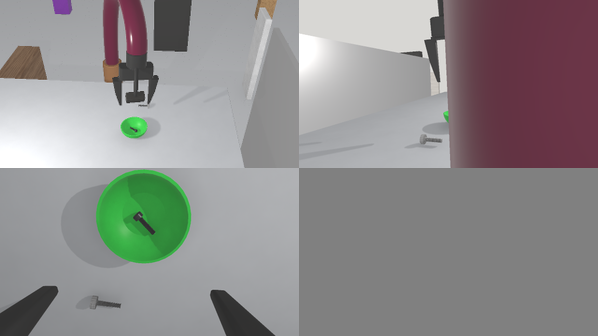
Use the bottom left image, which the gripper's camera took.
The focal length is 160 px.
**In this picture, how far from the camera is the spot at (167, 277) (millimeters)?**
241 mm

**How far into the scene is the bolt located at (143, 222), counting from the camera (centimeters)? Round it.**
19 cm

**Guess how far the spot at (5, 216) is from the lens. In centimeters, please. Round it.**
20 cm

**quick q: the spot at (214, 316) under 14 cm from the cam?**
no

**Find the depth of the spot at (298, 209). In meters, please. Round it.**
0.20 m

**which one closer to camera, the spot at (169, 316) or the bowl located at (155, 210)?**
the bowl located at (155, 210)

